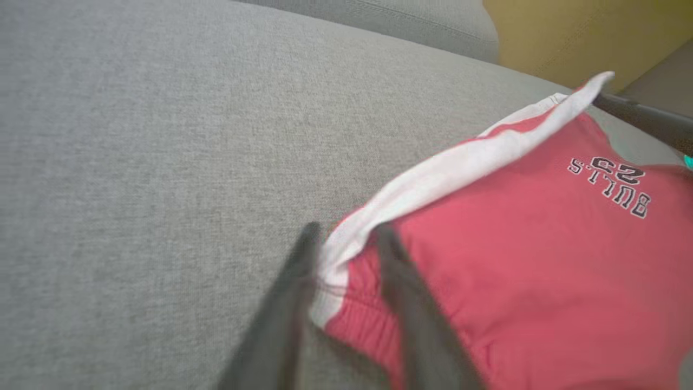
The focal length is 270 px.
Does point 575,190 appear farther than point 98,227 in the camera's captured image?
Yes

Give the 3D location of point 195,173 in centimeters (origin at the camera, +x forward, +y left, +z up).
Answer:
(11.3, 6.5, 1.4)

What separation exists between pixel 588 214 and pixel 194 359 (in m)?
0.220

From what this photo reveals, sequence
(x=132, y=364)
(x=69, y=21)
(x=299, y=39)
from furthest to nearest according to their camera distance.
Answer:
(x=299, y=39)
(x=69, y=21)
(x=132, y=364)

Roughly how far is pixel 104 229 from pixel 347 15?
401 millimetres

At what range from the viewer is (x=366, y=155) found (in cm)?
14.8

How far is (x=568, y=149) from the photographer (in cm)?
20.2

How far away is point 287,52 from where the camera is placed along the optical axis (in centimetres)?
17.8

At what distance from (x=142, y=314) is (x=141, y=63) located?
12.9 centimetres

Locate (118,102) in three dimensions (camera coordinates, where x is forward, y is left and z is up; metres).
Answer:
(0.119, 0.106, 0.049)

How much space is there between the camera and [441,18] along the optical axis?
0.418m

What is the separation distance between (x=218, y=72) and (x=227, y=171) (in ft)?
0.227

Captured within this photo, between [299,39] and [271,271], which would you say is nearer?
[271,271]

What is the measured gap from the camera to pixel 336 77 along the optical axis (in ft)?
0.585

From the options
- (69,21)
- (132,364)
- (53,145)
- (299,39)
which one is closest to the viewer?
(132,364)

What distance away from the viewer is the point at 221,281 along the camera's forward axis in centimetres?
9.7

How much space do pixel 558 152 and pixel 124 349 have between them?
27.2 cm

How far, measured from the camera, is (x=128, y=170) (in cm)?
10.5

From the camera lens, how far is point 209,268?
0.097 m

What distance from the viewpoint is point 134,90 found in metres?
0.125

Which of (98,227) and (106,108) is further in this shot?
(106,108)

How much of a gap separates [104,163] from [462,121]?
0.700 feet

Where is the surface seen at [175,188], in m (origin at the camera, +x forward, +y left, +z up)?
(0.107, 0.070, 0.007)
